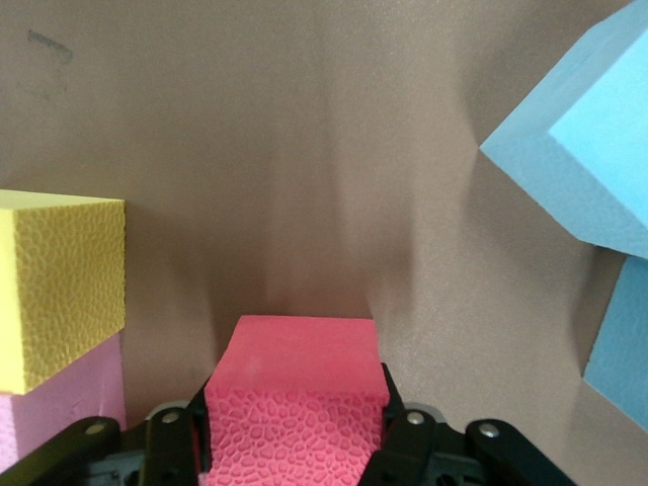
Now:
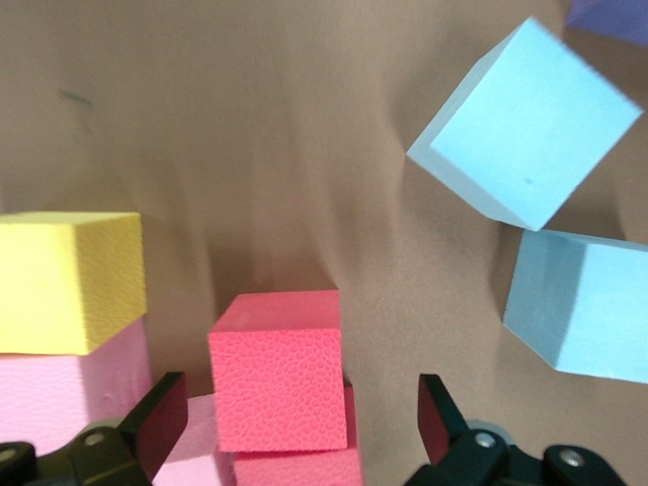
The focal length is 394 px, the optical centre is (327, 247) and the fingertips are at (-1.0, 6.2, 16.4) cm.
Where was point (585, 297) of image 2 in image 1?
out of view
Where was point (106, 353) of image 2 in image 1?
[60, 387]
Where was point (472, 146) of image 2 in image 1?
[613, 136]
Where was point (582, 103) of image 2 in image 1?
out of view
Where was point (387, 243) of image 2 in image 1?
[441, 263]
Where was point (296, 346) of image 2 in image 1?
[326, 414]
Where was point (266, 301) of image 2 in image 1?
[282, 331]
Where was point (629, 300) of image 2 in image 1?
out of view
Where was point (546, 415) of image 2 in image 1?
out of view
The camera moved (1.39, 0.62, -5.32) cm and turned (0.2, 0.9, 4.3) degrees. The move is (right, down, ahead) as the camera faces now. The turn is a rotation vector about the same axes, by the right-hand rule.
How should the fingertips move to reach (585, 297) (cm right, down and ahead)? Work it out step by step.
Same point in image 1: out of view, so can't triangulate
Estimated depth ≈ 16.9 cm
Right of the camera = (x − centre x) × depth ÷ focal length = (585 − 327) × 16.9 ÷ 394 = 11.1 cm
Down from the camera = (y − centre y) × depth ÷ focal length = (297 − 247) × 16.9 ÷ 394 = 2.1 cm
Offset = (right, down, depth) − fingertips = (11.1, 2.1, 16.9) − (-1.0, 6.2, 16.4) = (12.1, -4.1, 0.5) cm
Is that point where the fingertips would close? no
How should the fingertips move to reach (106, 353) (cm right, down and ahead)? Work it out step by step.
Same point in image 1: (60, 387)
Lens distortion: small
Without the rotation = (60, 387) rotated by (-0.2, -0.9, -4.3) degrees = (62, 410)
Shift in y = 410 − 353 = 57 px
Pixels from centre = 410 − 247 = 163 px
Depth = (focal length × move down − pixels from centre × move ahead) ÷ shift = (394 × 0.62 − 163 × (-5.32)) ÷ 57 = (244.28 − (-867.16)) ÷ 57 = 1111.44 ÷ 57 = 19.5 cm
Right of the camera = (x − centre x) × depth ÷ focal length = (106 − 327) × 19.5 ÷ 394 = -10.9 cm
Down from the camera = (y − centre y) × depth ÷ focal length = (353 − 247) × 19.5 ÷ 394 = 5.2 cm
Offset = (right, down, depth) − fingertips = (-10.9, 5.2, 19.5) − (-1.0, 6.2, 16.4) = (-9.9, -1.0, 3.1) cm
Is that point where the fingertips would close? no
